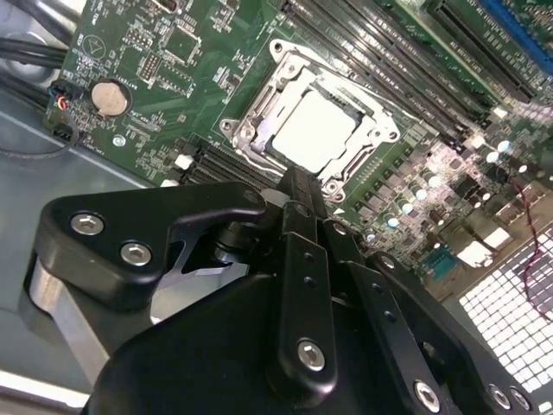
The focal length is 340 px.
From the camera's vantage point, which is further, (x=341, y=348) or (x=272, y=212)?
(x=272, y=212)

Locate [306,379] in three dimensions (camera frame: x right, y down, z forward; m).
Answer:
(0.005, 0.030, 0.058)

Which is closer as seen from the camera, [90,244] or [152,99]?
[90,244]

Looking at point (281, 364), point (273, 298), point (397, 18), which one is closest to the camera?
point (281, 364)

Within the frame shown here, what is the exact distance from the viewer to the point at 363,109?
8.53 inches

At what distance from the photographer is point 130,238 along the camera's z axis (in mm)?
73

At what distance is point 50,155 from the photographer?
0.623 ft

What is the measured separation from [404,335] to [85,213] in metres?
0.08

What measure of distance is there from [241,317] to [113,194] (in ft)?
0.14

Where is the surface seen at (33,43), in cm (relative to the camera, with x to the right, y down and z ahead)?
(-14.3, -9.6, 19.9)

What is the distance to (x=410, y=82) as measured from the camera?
0.21 metres

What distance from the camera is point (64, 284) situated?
6.8 centimetres

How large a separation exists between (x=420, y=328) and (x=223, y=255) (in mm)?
62

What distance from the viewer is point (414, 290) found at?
0.11 metres

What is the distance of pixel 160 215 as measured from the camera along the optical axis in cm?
8.4

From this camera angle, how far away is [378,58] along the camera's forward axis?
202 millimetres

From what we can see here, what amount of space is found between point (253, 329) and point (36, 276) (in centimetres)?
4.7

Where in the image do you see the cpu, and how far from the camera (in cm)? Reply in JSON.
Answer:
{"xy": [315, 131], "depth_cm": 21.8}
